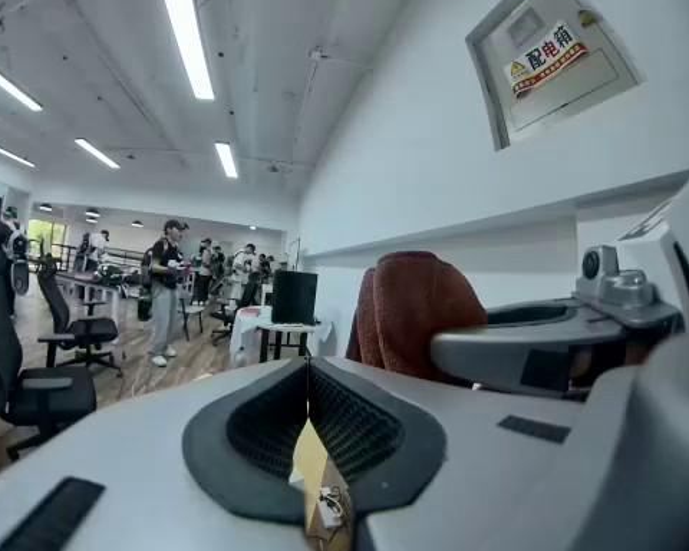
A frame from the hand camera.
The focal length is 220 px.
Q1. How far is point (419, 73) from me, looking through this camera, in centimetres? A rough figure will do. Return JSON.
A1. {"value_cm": 93}

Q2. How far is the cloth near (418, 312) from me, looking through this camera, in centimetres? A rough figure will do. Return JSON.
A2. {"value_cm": 14}

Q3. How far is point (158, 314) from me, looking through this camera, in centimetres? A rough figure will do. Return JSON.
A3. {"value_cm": 197}

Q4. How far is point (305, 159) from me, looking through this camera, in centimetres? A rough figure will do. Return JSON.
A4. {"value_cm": 351}

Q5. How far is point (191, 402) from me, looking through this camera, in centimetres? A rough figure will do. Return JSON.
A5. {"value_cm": 6}

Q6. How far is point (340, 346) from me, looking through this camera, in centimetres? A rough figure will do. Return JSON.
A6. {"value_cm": 205}

